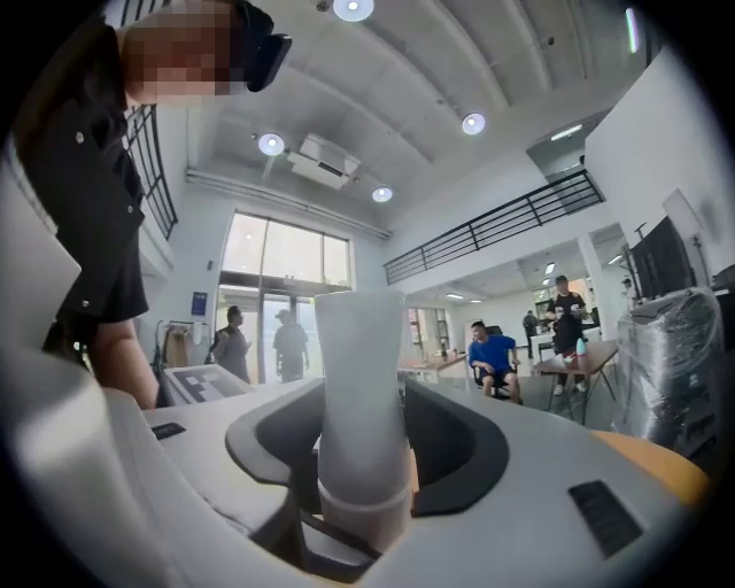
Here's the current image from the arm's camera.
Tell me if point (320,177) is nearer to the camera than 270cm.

Nope.

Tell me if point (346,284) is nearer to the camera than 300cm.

Nope.

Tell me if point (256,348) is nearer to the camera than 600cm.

Yep.

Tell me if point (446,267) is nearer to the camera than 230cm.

Nope.

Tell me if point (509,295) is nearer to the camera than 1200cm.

Yep.

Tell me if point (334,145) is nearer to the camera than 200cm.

Nope.

